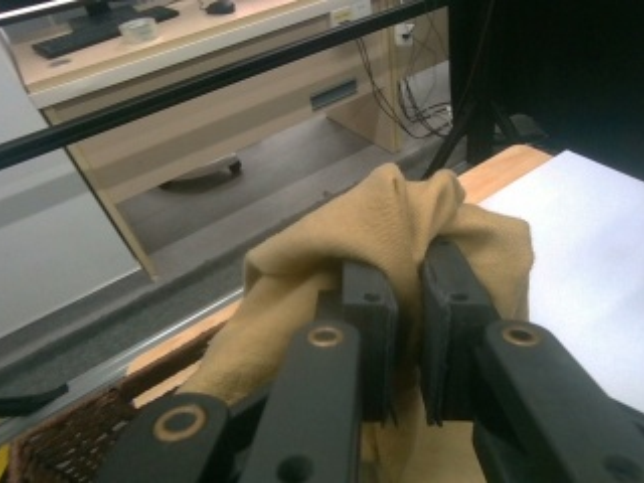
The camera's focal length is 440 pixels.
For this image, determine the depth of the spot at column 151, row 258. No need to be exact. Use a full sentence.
Judging by eye, the spot at column 151, row 258 is 1.7 m from the camera.
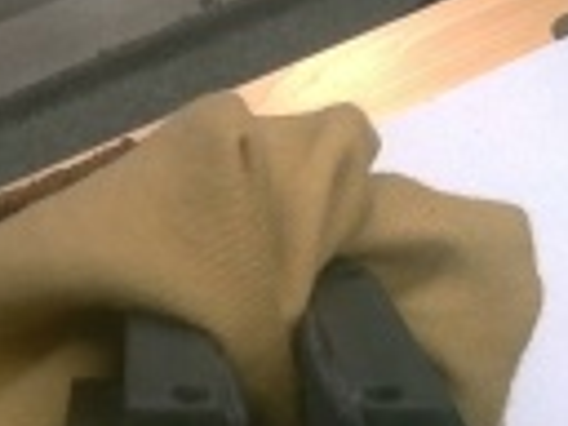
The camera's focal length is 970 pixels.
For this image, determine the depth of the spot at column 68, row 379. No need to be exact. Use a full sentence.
Judging by eye, the spot at column 68, row 379 is 0.1 m from the camera.
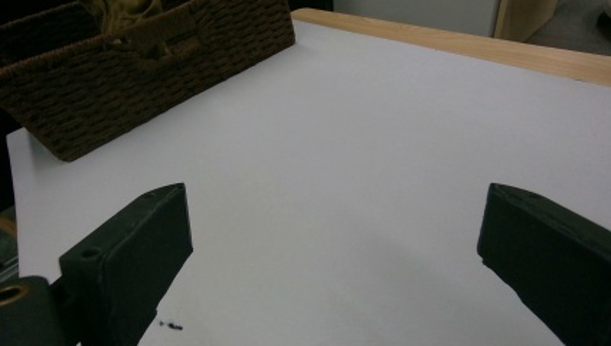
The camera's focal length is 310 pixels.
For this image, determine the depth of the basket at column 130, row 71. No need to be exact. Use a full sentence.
Judging by eye, the basket at column 130, row 71 is 0.4 m from the camera.
